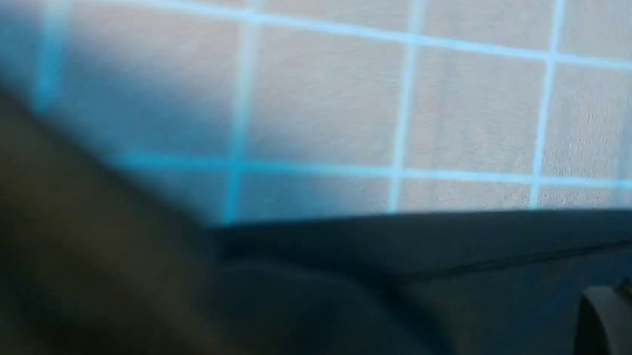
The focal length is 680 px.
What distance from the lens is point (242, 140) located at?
0.184 m

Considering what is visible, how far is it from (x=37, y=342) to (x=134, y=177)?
0.150ft

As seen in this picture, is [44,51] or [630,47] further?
[630,47]

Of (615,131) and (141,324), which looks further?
(615,131)

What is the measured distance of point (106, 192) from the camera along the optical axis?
173 mm

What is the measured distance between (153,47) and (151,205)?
40 millimetres

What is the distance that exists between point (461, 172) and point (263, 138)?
6.0 centimetres

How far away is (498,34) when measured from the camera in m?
0.199

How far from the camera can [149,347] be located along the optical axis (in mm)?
179

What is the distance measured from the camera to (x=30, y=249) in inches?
6.66

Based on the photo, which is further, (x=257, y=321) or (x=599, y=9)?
(x=599, y=9)

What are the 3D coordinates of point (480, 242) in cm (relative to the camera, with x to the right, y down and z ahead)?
(5.0, 2.0, 20.2)

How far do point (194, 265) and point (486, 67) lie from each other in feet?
0.331

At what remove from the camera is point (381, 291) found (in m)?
0.197

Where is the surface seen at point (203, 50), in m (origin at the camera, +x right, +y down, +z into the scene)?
(-0.029, -0.033, 0.180)

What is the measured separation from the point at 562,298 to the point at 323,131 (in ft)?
0.302

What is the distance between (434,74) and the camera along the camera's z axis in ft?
0.640

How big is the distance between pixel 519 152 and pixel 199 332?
0.349 feet

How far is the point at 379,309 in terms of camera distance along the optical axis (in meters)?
0.196

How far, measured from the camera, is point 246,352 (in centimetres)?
18.4

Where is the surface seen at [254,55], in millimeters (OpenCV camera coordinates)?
(-16, -33, 183)
